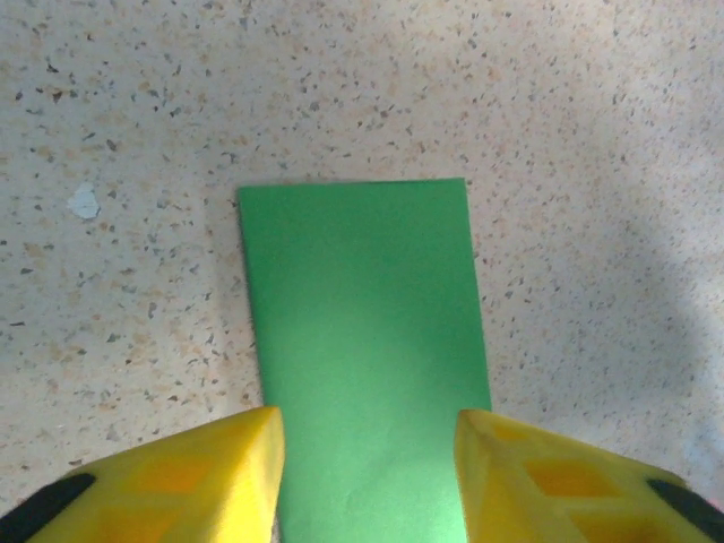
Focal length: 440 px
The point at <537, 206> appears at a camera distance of 21.2 cm.
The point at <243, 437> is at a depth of 7.7 cm.
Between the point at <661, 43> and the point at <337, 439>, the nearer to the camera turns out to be the point at <337, 439>.
